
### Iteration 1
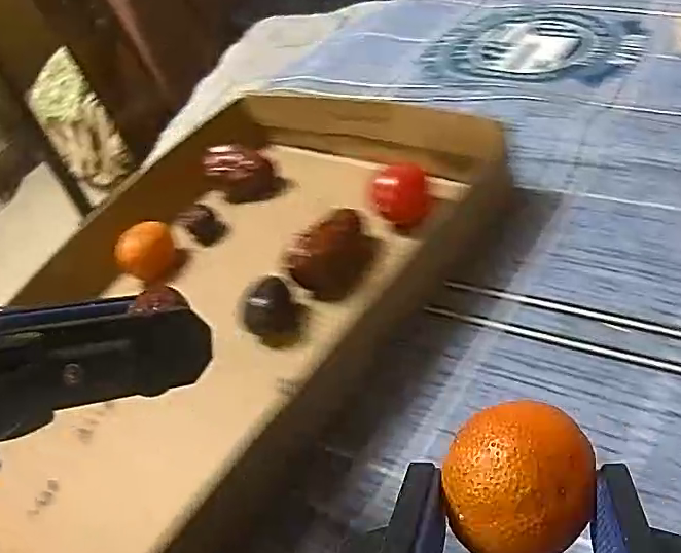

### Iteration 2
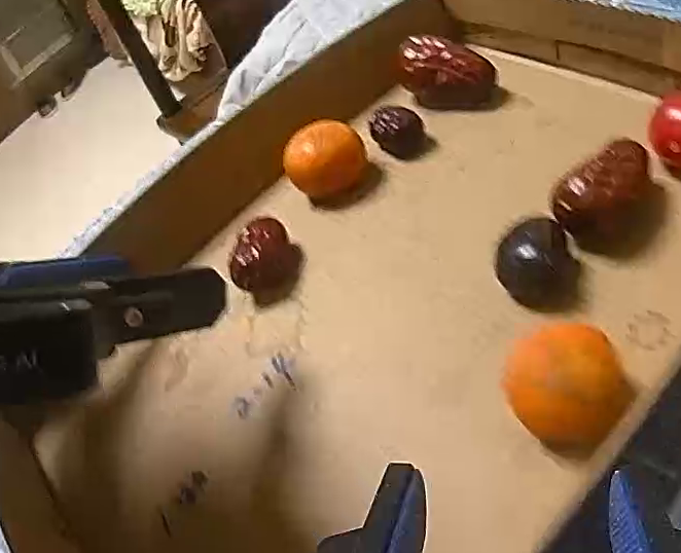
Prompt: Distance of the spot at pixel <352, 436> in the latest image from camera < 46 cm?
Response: Yes.

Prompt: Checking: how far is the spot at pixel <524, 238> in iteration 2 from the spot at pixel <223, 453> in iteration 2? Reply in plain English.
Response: Going straight from the spot at pixel <524, 238> in iteration 2 to the spot at pixel <223, 453> in iteration 2 covers 11.7 cm.

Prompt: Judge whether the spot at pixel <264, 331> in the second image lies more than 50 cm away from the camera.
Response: No.

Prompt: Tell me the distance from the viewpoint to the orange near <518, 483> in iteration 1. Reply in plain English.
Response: As far as I can tell, the orange near <518, 483> in iteration 1 is 10.2 cm from the camera.

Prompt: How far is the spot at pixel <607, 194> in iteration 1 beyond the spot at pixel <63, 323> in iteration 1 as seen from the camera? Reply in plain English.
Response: The difference in camera distance, the spot at pixel <607, 194> in iteration 1 minus the spot at pixel <63, 323> in iteration 1, is 12.6 cm.

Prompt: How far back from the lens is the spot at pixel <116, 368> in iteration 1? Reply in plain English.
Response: The distance from the camera to the spot at pixel <116, 368> in iteration 1 is 14.3 cm.

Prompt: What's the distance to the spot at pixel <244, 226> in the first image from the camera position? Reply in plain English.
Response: The spot at pixel <244, 226> in the first image lies at roughly 33.8 cm from the camera.

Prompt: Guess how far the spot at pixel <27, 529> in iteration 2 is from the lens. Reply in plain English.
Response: The camera is separated from the spot at pixel <27, 529> in iteration 2 by 17.6 cm.

